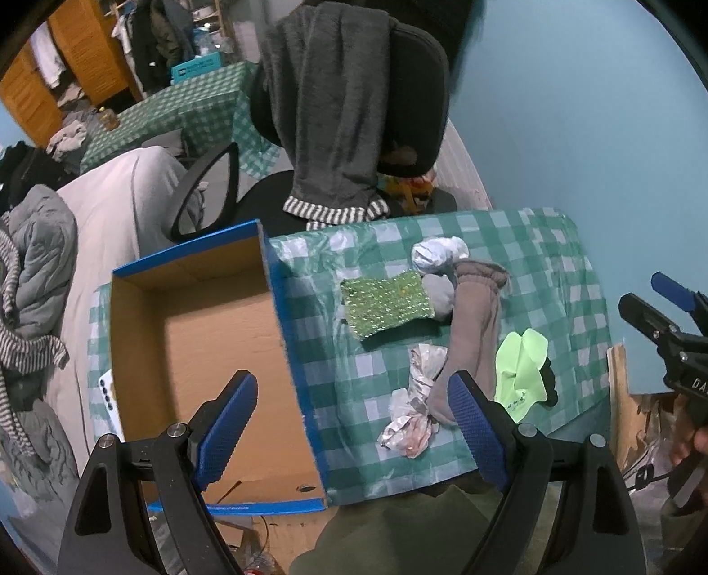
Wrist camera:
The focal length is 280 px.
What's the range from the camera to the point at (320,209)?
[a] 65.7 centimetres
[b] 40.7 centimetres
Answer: a
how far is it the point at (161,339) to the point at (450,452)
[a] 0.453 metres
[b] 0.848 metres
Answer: a
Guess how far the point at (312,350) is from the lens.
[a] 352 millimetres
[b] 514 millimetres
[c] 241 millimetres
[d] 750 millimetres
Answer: a
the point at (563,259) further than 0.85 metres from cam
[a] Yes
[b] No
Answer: b
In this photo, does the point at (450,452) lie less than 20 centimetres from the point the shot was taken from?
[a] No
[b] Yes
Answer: a
